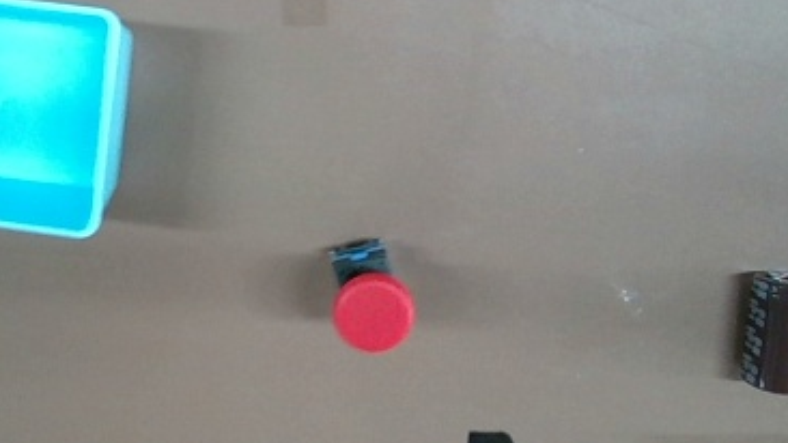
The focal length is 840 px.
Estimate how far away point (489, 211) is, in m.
0.466
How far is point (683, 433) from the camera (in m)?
0.481
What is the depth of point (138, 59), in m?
0.457
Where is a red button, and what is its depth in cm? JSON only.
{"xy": [373, 308], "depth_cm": 39.9}
